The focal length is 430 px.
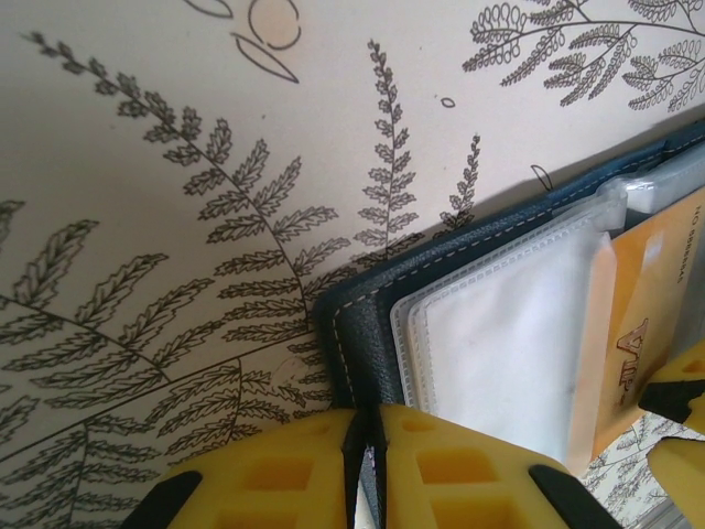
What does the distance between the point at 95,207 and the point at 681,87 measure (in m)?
0.138

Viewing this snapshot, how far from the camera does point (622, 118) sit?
104mm

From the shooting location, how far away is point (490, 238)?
9.0 centimetres

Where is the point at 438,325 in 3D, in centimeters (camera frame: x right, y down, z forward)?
(1.6, 1.2, 8.4)

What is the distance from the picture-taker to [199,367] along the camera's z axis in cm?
7.1

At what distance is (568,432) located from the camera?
12.8 centimetres

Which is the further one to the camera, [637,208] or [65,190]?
[637,208]

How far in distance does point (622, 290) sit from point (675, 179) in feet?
0.101

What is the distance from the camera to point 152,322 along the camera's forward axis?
0.212ft

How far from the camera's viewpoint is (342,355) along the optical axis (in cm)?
8.1

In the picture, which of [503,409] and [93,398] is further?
[503,409]

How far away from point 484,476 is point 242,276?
0.156 feet

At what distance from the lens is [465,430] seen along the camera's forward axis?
75mm

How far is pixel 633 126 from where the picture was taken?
10.7 centimetres

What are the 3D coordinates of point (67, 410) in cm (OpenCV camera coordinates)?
(-4.3, 2.2, 6.3)

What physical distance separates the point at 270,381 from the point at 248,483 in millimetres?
21

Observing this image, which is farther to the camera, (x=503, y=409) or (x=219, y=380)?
(x=503, y=409)

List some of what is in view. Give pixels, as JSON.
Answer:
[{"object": "clear sleeves", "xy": [495, 319]}]
